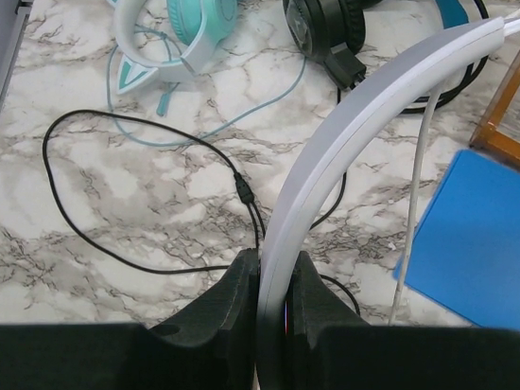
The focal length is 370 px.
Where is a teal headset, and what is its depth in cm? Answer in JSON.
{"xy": [202, 6], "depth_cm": 38.1}
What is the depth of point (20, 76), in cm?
44.5
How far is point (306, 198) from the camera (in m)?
0.09
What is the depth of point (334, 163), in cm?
9.1
